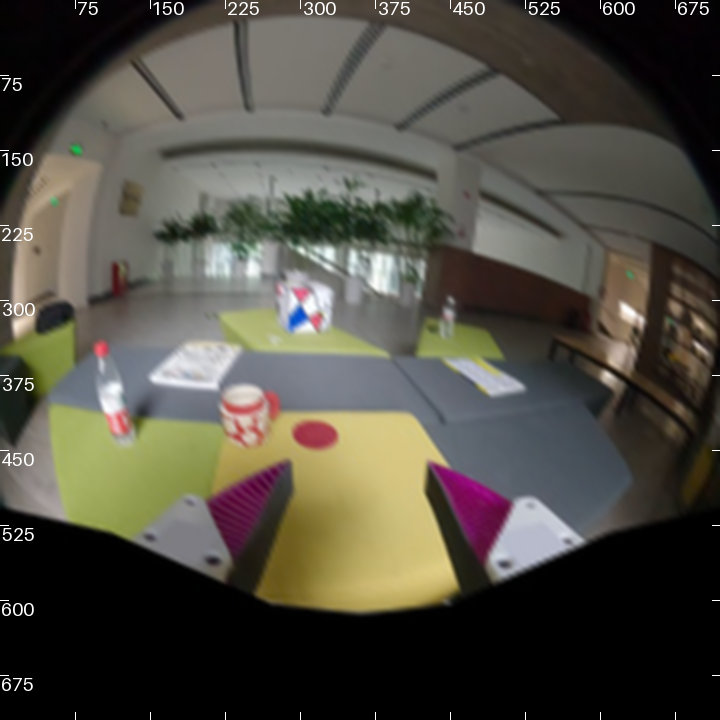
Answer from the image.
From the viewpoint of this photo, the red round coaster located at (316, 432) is 55 centimeters away.
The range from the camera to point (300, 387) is 82 centimeters.
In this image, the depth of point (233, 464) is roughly 43 centimeters.
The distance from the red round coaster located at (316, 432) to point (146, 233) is 681 centimeters.
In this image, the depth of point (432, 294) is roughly 503 centimeters.
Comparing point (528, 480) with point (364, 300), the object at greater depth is point (364, 300).
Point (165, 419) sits 55 centimeters from the camera.
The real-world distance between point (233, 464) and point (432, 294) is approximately 506 centimeters.
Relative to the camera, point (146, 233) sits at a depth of 440 centimeters.
